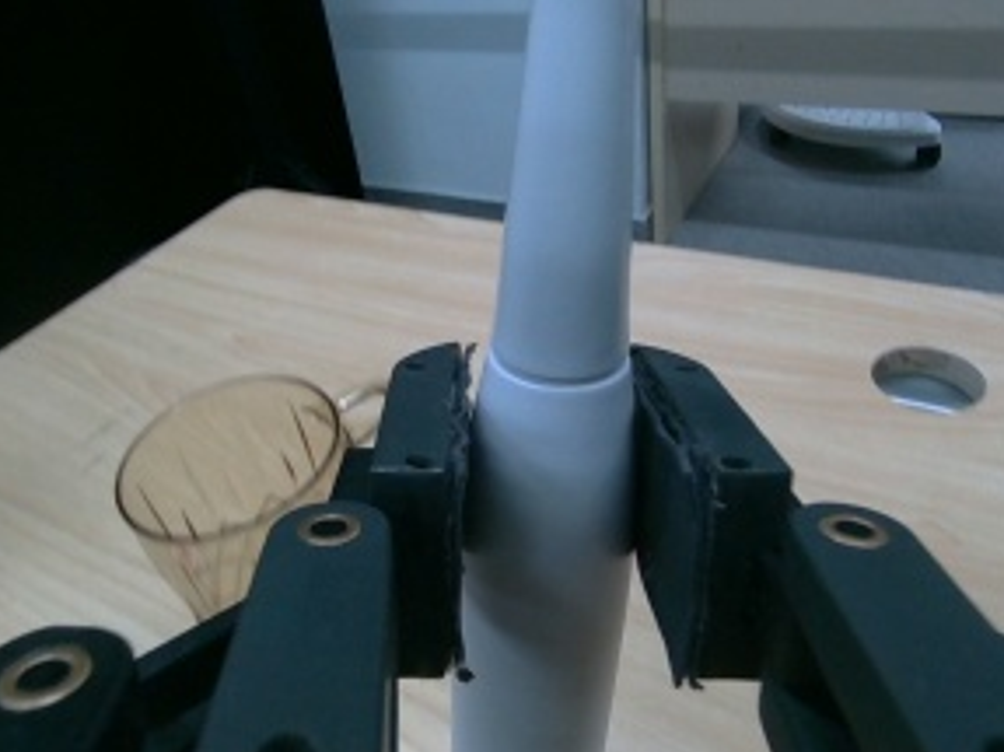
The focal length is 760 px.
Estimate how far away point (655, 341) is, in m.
0.42
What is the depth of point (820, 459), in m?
0.34
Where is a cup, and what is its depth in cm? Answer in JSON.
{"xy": [232, 480], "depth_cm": 29.1}
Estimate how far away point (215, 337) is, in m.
0.49
